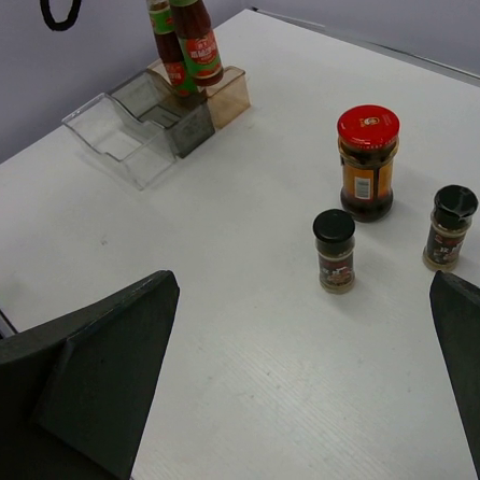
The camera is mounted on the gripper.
### Width of the red-lidded jar please. I need it in cm.
5.6

### What's the biggest dimension of the red-lidded jar, in cm?
14.1

### How far into the scene is the red-lidded jar, counting from the camera, in cm?
44.6

